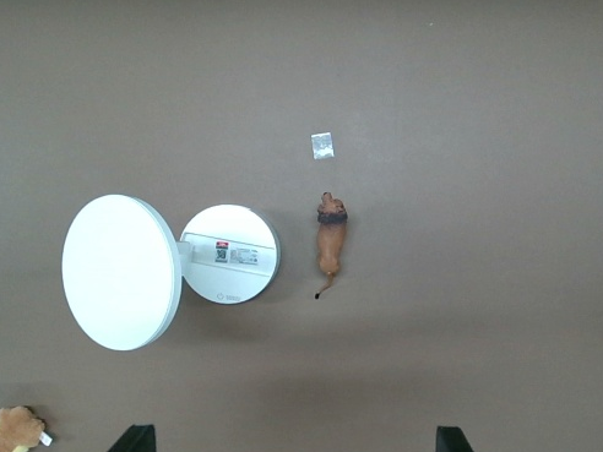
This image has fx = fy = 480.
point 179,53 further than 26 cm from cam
Yes
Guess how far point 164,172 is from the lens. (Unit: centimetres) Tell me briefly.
Seen from the camera, point 164,172 lies at a depth of 60.0 cm.
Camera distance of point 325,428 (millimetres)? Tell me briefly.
The z-distance from the camera to point 325,428 is 587 mm.
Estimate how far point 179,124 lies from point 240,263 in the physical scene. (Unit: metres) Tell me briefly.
The segment joining point 240,263 and point 179,124 has a length of 0.188 m.
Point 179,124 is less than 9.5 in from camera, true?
No
